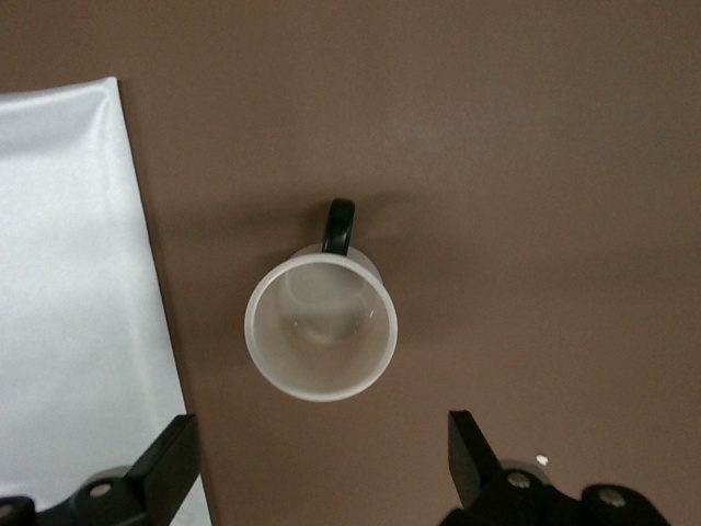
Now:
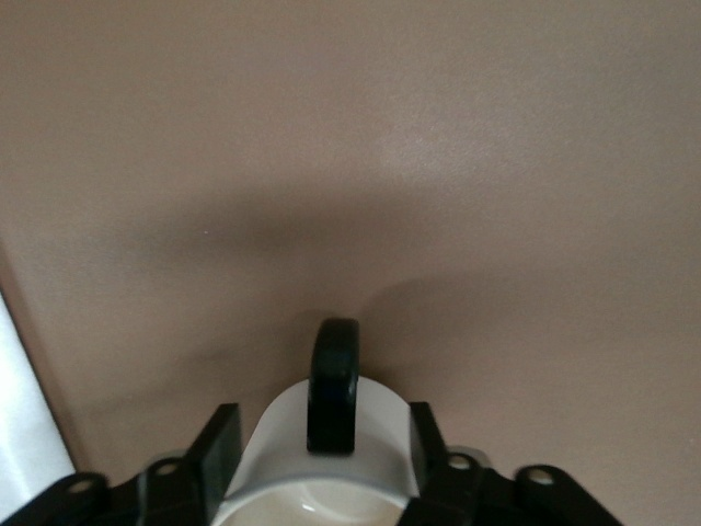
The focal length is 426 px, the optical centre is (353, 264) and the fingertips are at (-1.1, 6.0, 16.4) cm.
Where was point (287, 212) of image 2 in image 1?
[324, 140]
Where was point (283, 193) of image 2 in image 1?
[324, 128]
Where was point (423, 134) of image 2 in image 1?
[415, 110]
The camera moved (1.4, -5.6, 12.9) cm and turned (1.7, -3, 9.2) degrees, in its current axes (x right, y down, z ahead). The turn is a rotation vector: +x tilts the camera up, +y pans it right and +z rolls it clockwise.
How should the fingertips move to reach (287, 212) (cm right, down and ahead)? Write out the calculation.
Match in image 1: (324, 140)
Lens distortion: small
Corrected for the turn = (324, 140) rotated by (-1.7, 3, -9.2) degrees = (328, 158)
Shift in y = 158 - 212 = -54 px
Pixels from centre = 158 - 264 = -106 px
Depth = (focal length * move down - pixels from centre * move ahead) / shift = (426 * (-5.6) - (-106) * 12.9) / (-54) = (-2385.6 - (-1367.4)) / (-54) = -1018.2 / (-54) = 18.9 cm
Right of the camera = (x - centre x) * depth / focal length = (287 - 353) * 18.9 / 426 = -2.9 cm
Down from the camera = (y - centre y) * depth / focal length = (212 - 264) * 18.9 / 426 = -2.3 cm
From the fingertips = (right, down, depth) - fingertips = (-2.9, -2.3, 18.9) - (-1.1, 6.0, 16.4) = (-1.8, -8.3, 2.5) cm
Is that point where the fingertips would close? no
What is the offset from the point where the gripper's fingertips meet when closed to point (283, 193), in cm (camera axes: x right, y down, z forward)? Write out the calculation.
Match in image 1: (324, 128)
Lens distortion: small
Corrected for the turn = (324, 128) rotated by (-1.7, 3, -9.2) degrees = (326, 147)
Shift in y = 147 - 193 = -46 px
Pixels from centre = 147 - 264 = -117 px
Depth = (focal length * move down - pixels from centre * move ahead) / shift = (426 * (-5.6) - (-117) * 12.9) / (-46) = (-2385.6 - (-1509.3)) / (-46) = -876.3 / (-46) = 19.1 cm
Right of the camera = (x - centre x) * depth / focal length = (283 - 353) * 19.1 / 426 = -3.1 cm
Down from the camera = (y - centre y) * depth / focal length = (193 - 264) * 19.1 / 426 = -3.2 cm
From the fingertips = (right, down, depth) - fingertips = (-3.1, -3.2, 19.1) - (-1.1, 6.0, 16.4) = (-2.0, -9.2, 2.7) cm
Is that point where the fingertips would close? no
